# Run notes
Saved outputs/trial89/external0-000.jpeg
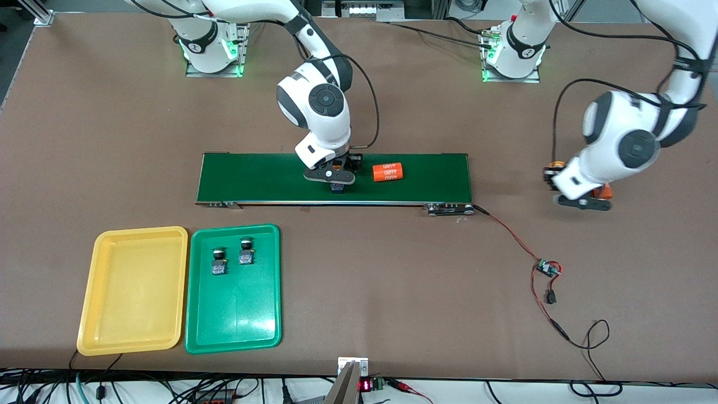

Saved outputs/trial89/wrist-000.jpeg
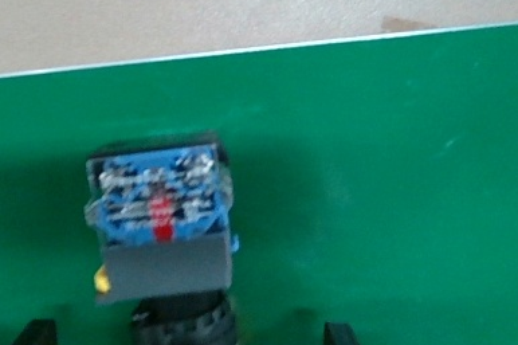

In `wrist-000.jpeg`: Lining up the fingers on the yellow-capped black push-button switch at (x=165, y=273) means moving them 6 millimetres left and 32 millimetres up.
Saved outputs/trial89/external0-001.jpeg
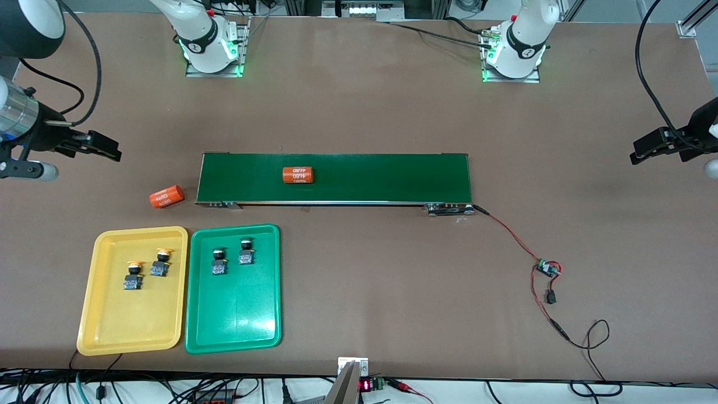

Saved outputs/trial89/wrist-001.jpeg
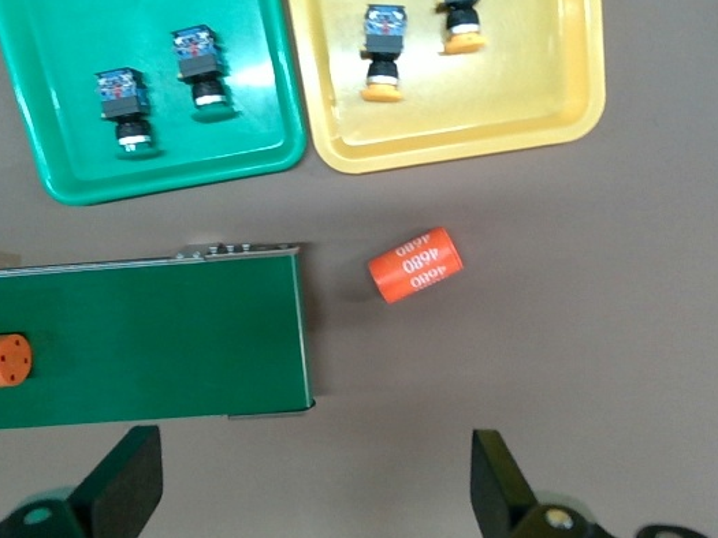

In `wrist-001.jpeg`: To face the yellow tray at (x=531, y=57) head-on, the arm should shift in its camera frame up.
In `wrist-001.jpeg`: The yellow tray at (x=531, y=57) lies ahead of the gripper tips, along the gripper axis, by 347 millimetres.
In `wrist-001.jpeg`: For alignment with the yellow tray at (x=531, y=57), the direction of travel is right.
